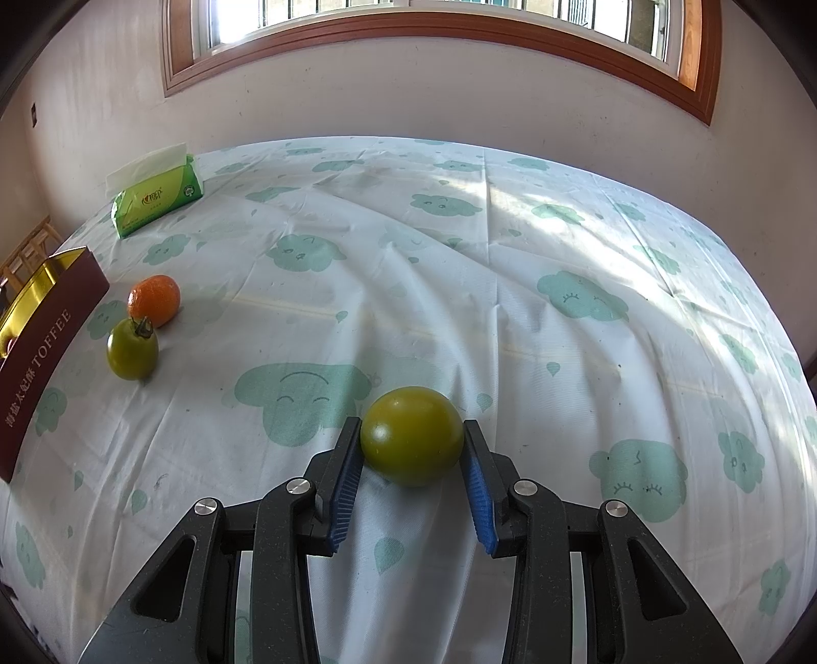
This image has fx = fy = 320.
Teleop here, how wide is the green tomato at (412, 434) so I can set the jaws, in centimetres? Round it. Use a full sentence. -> From the image, the width of the green tomato at (412, 434) is estimated at 3cm.
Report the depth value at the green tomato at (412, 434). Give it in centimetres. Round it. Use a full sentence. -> The estimated depth of the green tomato at (412, 434) from the camera is 10cm.
